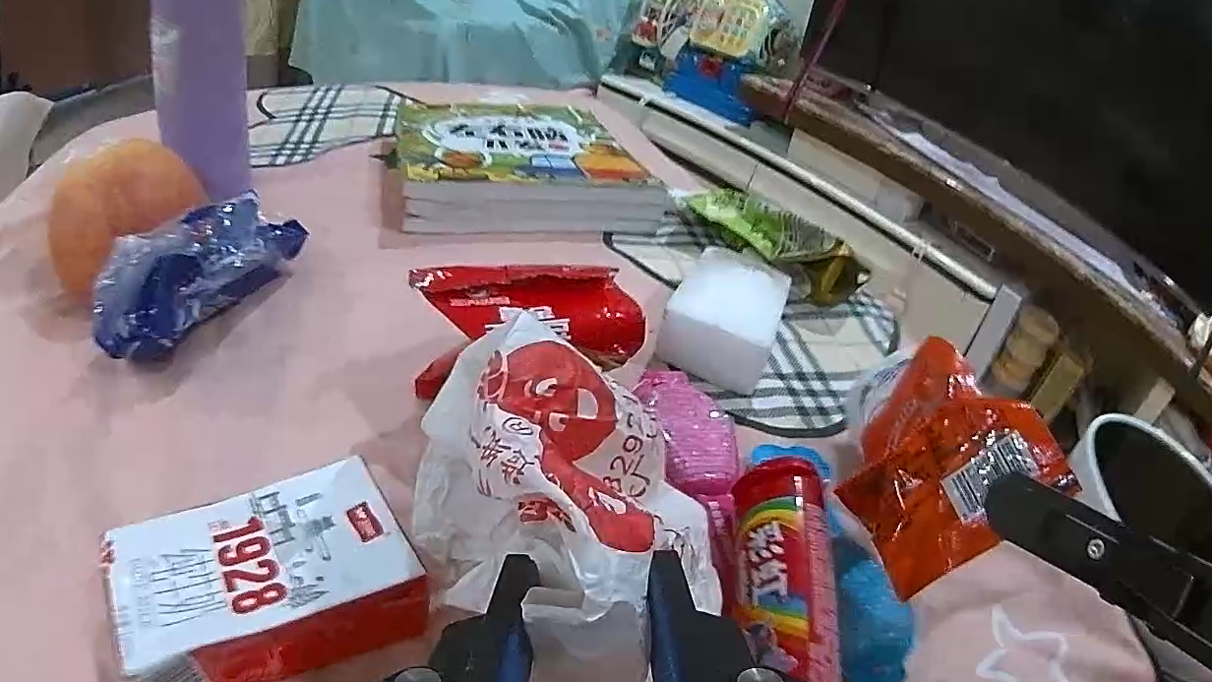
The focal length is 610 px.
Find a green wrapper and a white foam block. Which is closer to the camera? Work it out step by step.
Green wrapper: at (762, 233), depth ≈ 34.3 cm
White foam block: at (723, 322), depth ≈ 24.8 cm
Depths: 24.8 < 34.3
Answer: white foam block
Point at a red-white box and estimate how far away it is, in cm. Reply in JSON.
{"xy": [261, 578], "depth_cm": 13.3}
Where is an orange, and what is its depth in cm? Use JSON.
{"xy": [113, 214], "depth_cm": 20.5}
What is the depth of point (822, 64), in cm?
115.6
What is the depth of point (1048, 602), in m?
0.195
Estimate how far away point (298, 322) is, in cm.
24.8
